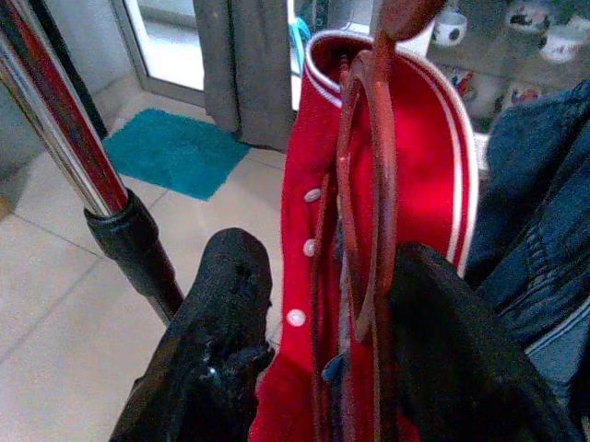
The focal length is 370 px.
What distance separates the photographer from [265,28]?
0.831 metres

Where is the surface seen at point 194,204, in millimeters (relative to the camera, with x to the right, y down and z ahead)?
(-294, -37, 1049)

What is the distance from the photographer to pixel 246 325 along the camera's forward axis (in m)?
0.070

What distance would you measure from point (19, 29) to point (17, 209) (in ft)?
3.847

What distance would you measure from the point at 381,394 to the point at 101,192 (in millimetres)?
145

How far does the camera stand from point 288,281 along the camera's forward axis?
0.708 ft

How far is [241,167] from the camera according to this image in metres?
1.140

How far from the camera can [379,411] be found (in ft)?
0.258

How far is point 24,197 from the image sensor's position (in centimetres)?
106.9

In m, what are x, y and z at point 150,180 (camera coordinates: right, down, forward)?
(-0.441, -0.112, 1.106)

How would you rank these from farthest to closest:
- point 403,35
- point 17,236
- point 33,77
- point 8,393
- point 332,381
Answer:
point 17,236 → point 8,393 → point 332,381 → point 33,77 → point 403,35

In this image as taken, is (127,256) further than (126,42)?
No

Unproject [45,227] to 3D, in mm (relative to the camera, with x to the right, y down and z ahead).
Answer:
(-691, 27, 1002)

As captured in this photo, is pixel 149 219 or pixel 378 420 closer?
pixel 378 420

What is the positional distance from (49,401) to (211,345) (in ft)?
3.000

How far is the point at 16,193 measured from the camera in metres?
1.076

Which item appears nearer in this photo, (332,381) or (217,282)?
(217,282)

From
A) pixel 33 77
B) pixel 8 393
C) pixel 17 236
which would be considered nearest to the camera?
pixel 33 77

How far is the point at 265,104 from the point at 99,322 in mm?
680

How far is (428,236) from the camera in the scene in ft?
0.377

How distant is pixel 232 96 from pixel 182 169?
29.0 cm

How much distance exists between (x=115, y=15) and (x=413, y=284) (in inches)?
57.51

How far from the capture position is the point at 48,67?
123mm
